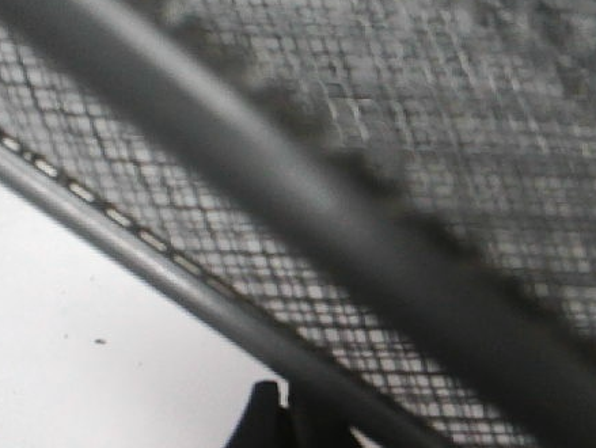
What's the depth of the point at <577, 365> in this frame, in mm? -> 91
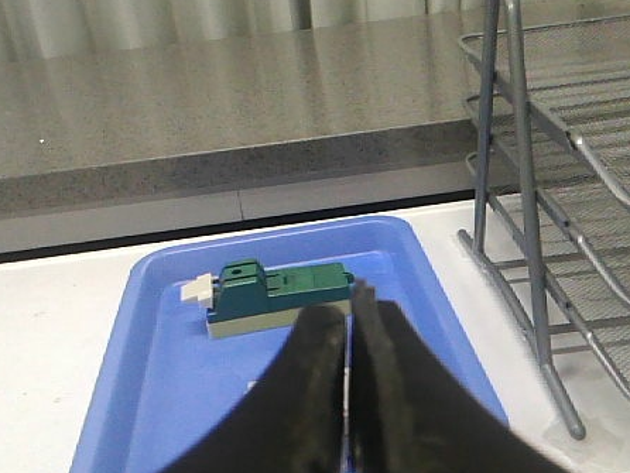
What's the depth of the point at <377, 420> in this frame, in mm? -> 88
